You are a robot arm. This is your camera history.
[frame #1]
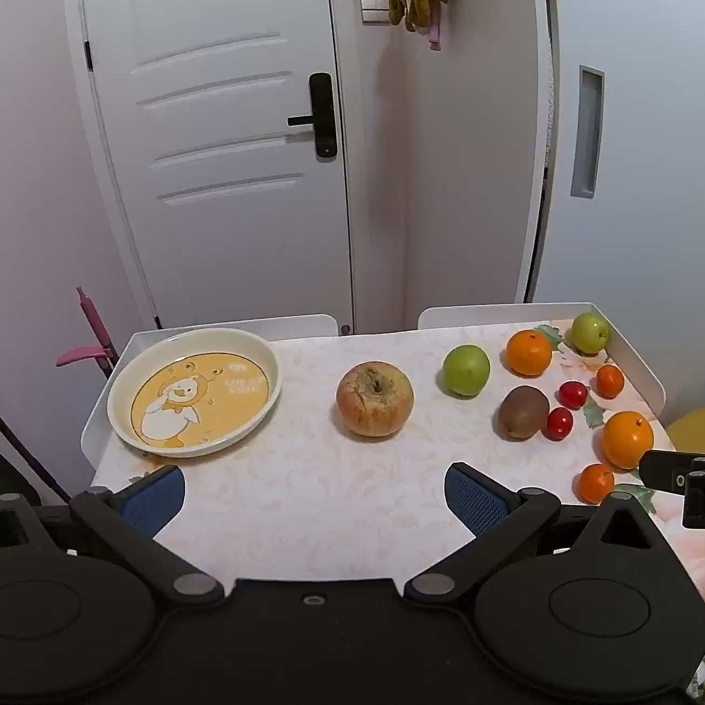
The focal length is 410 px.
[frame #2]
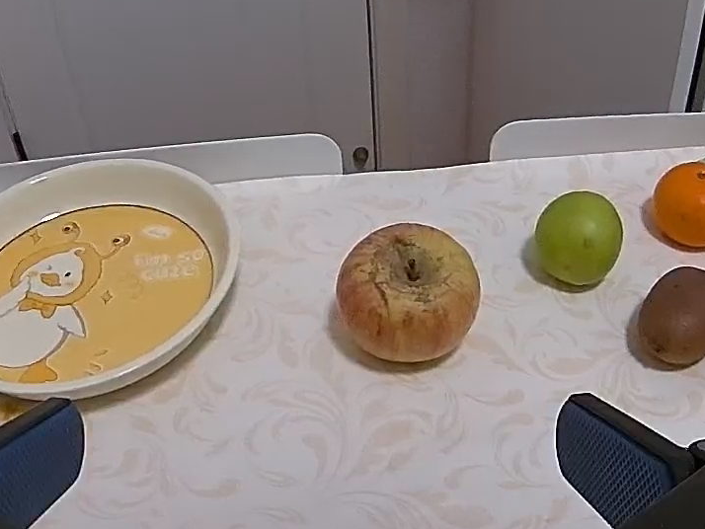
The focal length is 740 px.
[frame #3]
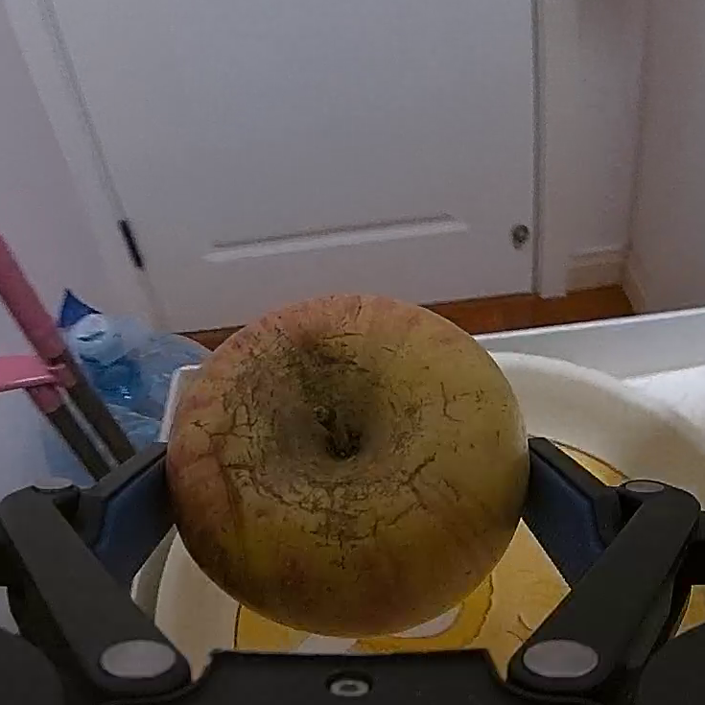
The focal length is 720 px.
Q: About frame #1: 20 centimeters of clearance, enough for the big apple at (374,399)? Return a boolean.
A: True
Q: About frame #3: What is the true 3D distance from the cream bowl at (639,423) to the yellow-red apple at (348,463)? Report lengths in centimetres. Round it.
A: About 16 centimeters.
